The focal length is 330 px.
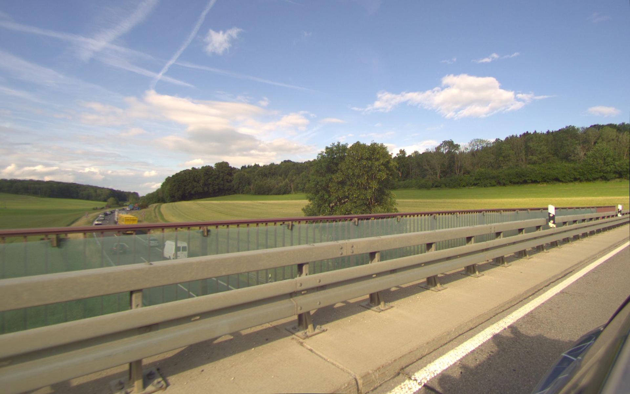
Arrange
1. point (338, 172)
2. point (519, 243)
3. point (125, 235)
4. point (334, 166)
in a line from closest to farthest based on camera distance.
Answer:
point (519, 243)
point (338, 172)
point (334, 166)
point (125, 235)

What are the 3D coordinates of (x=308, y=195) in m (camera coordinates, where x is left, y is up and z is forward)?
(0.27, -0.23, 35.60)

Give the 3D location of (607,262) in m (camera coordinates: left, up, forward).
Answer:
(-6.74, -1.52, 7.40)

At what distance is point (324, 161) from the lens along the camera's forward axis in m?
34.6

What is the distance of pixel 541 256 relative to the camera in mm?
7353

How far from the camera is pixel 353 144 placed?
117ft

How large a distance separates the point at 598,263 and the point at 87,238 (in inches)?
2768

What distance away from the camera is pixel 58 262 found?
36701 mm

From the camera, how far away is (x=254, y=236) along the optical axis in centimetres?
6283

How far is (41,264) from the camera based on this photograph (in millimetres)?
35905

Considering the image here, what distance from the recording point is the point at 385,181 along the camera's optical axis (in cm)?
3805

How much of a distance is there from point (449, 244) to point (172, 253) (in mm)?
40773

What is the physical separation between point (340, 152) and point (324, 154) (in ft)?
8.99

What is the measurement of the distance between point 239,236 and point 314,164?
31689 mm

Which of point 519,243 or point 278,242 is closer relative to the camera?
point 519,243

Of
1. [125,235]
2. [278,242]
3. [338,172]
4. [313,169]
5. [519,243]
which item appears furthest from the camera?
[125,235]

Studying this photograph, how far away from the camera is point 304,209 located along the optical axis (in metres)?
35.8

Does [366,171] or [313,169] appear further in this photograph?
[313,169]

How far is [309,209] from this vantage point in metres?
37.1

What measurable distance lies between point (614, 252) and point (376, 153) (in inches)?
959

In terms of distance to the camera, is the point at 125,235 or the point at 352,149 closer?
the point at 352,149

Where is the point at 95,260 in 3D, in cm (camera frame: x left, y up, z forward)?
(2349, -702, 3558)

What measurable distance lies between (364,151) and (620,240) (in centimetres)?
2267
